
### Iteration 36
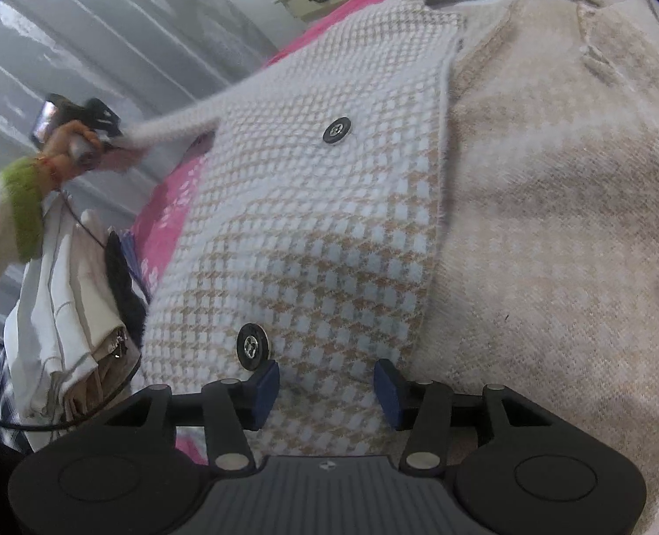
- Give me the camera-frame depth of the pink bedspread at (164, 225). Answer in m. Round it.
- 0.40 m
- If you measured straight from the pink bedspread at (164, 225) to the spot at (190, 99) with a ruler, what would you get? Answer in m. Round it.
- 1.06 m
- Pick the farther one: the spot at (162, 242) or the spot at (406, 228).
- The spot at (162, 242)

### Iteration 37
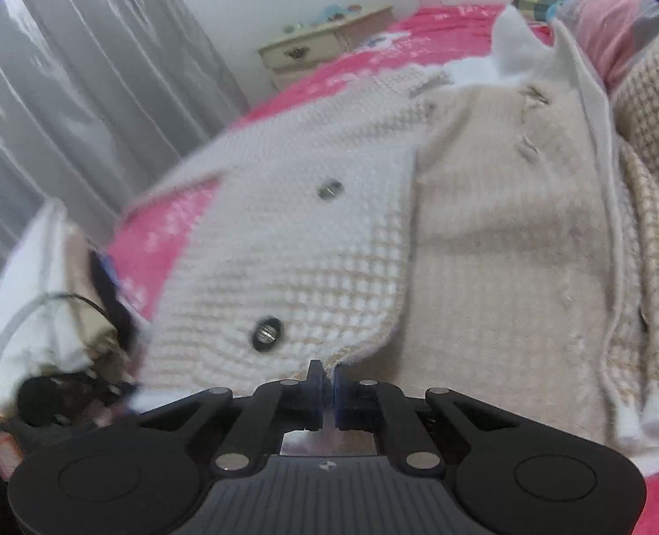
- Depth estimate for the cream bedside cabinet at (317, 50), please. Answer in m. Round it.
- 1.11 m

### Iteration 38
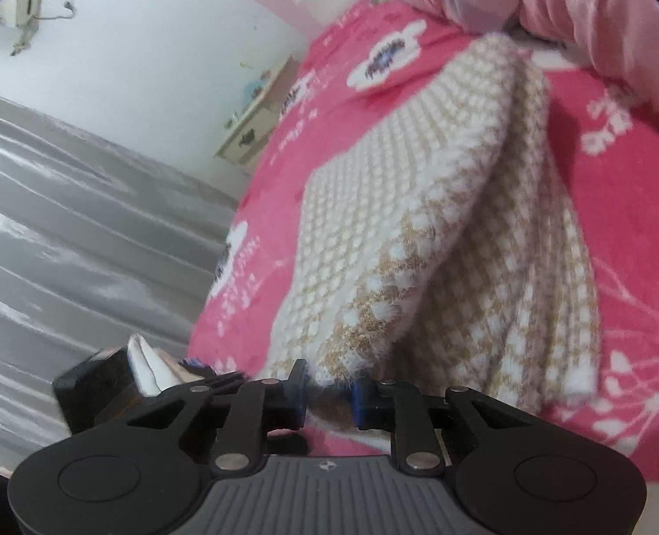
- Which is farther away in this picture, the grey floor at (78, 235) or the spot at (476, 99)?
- The grey floor at (78, 235)
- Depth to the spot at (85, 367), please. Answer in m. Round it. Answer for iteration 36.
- 0.25 m
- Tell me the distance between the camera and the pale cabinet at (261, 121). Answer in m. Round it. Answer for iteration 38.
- 1.30 m
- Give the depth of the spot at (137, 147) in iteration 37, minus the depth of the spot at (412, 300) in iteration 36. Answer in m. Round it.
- 1.03 m
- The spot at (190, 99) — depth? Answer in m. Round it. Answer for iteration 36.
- 1.15 m
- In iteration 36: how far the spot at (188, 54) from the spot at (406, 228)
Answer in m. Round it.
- 1.36 m
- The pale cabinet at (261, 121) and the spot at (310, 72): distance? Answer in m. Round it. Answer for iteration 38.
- 0.41 m
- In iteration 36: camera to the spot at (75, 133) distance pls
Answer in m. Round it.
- 0.32 m
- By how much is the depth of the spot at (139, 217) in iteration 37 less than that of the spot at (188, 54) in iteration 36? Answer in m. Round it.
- 0.50 m
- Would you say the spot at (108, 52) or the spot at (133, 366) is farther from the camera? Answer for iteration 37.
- The spot at (108, 52)
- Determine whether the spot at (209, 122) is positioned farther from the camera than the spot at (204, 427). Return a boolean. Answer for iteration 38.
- True
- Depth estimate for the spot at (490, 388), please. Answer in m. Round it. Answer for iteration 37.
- 0.17 m
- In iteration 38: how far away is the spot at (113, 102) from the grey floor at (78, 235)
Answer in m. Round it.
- 0.71 m
